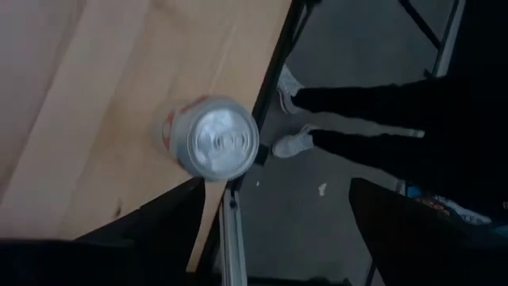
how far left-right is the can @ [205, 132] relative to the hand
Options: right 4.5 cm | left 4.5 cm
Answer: left 4.5 cm
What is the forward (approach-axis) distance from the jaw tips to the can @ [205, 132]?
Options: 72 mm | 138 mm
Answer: 72 mm
